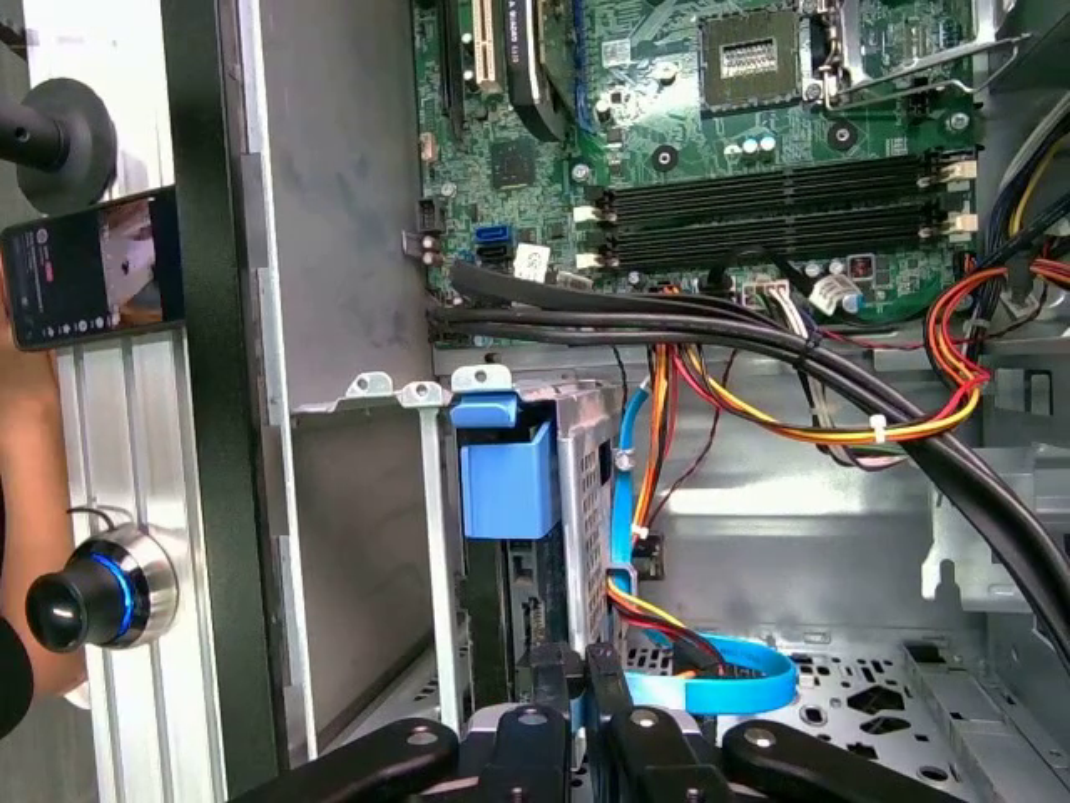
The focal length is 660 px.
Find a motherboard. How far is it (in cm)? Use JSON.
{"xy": [619, 146], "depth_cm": 30.5}
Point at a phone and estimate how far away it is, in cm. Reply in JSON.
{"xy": [91, 275], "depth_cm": 39.9}
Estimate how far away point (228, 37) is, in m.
0.180
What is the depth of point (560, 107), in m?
0.282
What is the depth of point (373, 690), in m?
0.259
